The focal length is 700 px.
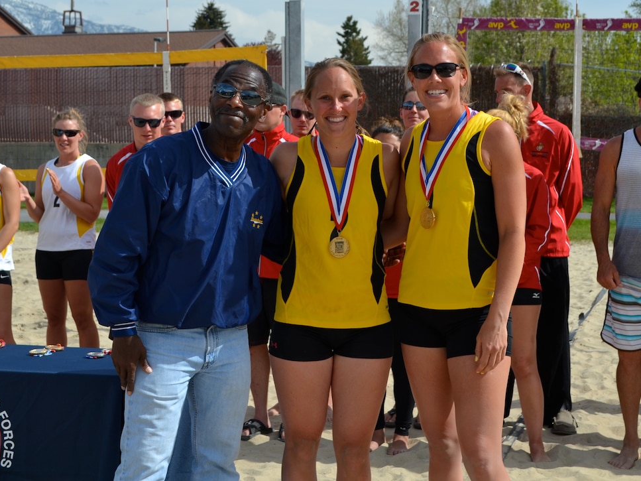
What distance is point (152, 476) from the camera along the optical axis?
2.62 metres

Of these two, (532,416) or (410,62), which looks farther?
(532,416)

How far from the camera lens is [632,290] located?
4120 mm

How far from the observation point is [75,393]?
310 centimetres

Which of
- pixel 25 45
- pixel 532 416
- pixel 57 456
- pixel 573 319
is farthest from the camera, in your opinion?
pixel 25 45

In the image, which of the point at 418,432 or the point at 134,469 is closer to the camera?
the point at 134,469

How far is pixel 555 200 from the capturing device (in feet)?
14.5

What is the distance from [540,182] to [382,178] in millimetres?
1402

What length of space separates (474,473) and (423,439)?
176cm

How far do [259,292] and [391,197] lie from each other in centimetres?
71

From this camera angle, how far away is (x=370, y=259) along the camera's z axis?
287 cm

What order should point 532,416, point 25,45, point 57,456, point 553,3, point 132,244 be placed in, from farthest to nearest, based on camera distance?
point 25,45 → point 553,3 → point 532,416 → point 57,456 → point 132,244

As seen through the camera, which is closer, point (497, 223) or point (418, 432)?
point (497, 223)

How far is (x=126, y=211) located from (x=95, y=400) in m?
1.03

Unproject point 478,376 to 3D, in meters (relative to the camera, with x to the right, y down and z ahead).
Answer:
(0.61, 0.53, 2.73)

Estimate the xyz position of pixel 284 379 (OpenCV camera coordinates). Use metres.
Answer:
(-0.15, 0.57, 2.86)

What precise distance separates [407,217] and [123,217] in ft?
3.88

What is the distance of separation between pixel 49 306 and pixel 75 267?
410mm

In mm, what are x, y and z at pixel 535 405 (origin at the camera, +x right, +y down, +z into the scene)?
(1269, 975, 4160)

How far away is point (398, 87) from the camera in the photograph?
16.7 meters

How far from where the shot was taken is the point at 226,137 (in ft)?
8.80

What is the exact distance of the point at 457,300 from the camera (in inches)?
108

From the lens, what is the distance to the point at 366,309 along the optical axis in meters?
2.84
